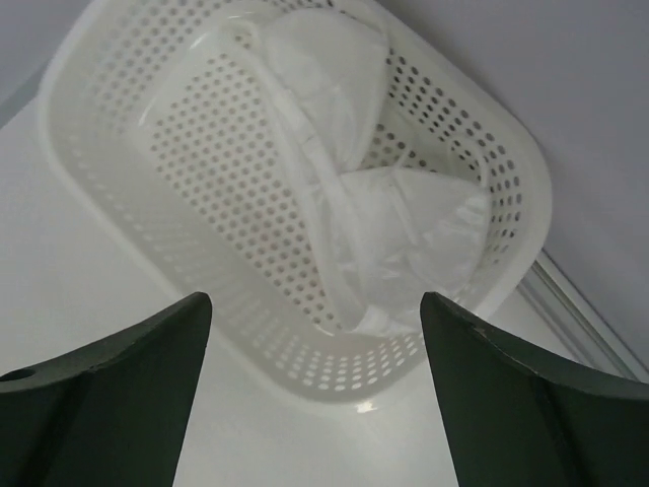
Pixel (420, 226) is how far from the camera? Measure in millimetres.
317
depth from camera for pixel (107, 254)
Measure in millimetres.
377
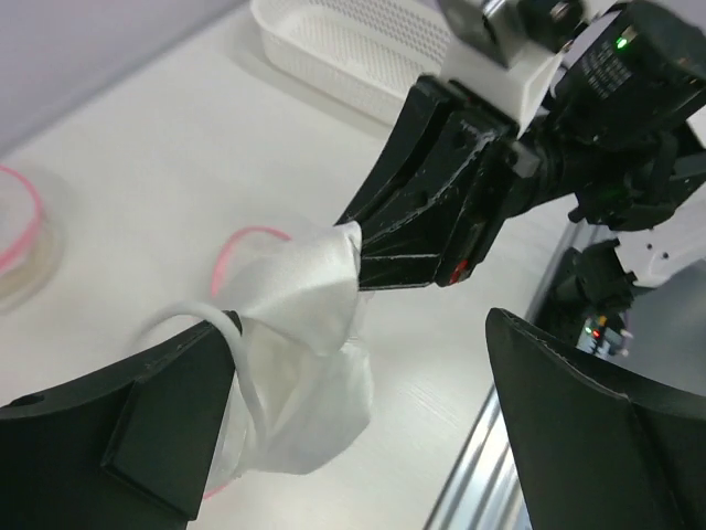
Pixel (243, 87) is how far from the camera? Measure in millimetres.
699
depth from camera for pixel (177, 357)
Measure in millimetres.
101
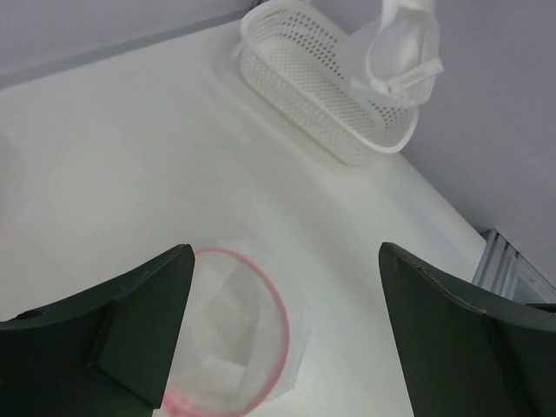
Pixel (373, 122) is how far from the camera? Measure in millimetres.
713
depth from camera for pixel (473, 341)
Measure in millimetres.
73
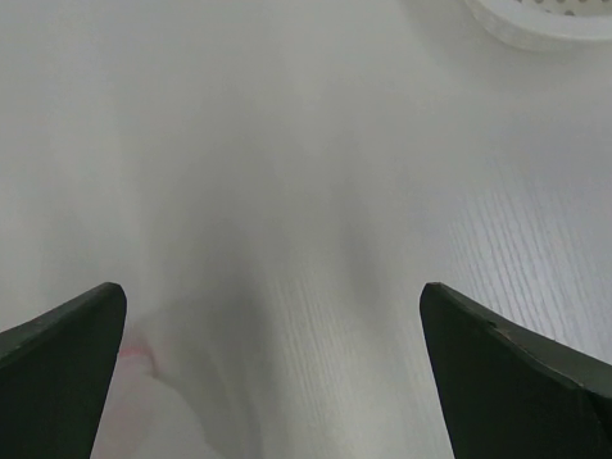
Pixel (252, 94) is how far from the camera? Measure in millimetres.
348
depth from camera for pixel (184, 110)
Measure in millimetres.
358
